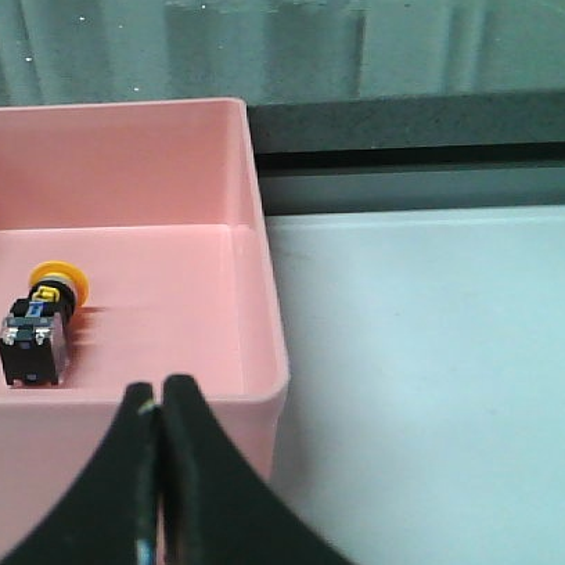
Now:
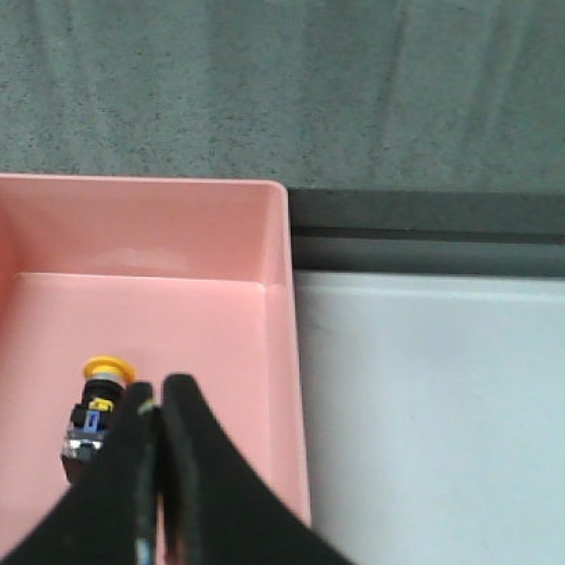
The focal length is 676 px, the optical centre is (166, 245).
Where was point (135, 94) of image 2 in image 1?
[90, 66]
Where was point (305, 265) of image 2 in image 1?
[272, 211]
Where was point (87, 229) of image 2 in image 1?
[38, 167]
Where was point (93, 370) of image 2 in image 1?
[41, 276]
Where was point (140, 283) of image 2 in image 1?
[97, 230]
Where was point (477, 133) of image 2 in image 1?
[434, 65]
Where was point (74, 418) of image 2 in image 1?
[14, 310]
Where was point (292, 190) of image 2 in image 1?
[252, 108]
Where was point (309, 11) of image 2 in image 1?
[263, 14]
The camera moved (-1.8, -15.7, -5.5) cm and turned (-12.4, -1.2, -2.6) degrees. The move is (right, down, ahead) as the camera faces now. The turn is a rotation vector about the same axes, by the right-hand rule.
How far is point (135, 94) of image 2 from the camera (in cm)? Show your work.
In image 1: (90, 66)
Lens distortion: small
Corrected for the turn = (90, 66) rotated by (12.4, 1.2, 2.6) degrees = (111, -106)
Shift in y = -106 - 94 = -200 px
Pixels from centre = -106 - 245 = -351 px
Depth = (focal length * move down - pixels from centre * move ahead) / shift = (676 * (-15.7) - (-351) * (-5.5)) / (-200) = (-10613.2 - 1930.5) / (-200) = -12543.7 / (-200) = 62.7 cm
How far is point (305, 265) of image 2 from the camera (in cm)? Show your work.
In image 1: (272, 211)
Lens distortion: small
Corrected for the turn = (272, 211) rotated by (12.4, 1.2, 2.6) degrees = (295, 65)
Shift in y = 65 - 265 = -200 px
Pixels from centre = 65 - 245 = -180 px
Depth = (focal length * move down - pixels from centre * move ahead) / shift = (676 * (-15.7) - (-180) * (-5.5)) / (-200) = (-10613.2 - 990) / (-200) = -11603.2 / (-200) = 58.0 cm
